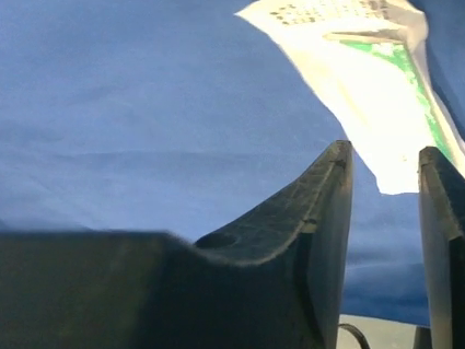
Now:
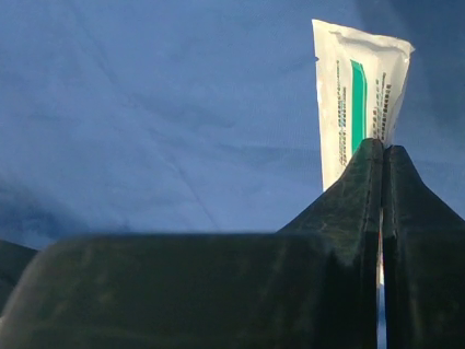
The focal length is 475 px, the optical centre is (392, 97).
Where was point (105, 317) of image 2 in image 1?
on the gripper
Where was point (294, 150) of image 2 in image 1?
[126, 154]
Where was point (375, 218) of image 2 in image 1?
on the gripper
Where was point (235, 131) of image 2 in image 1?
[66, 143]
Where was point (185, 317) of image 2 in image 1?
on the gripper
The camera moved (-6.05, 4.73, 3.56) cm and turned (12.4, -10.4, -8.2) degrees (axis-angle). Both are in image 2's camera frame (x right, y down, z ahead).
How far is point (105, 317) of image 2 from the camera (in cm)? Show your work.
Match in image 1: it moves with the camera, so can't triangulate
Depth ≈ 3.0 cm
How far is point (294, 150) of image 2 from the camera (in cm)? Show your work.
Match in image 1: (126, 154)
Lens distortion: small
Corrected for the turn = (126, 154) rotated by (-12.4, 10.4, 8.2) degrees = (210, 221)
Parallax in x = 210 - 294 = -84 px
Pixels from centre = 210 - 392 = -182 px
Depth = (focal length · move right - pixels from centre · move ahead) / parallax = (475 · (-6.05) - (-182) · 3.56) / (-84) = (-2873.75 - (-647.92)) / (-84) = -2225.83 / (-84) = 26.5 cm
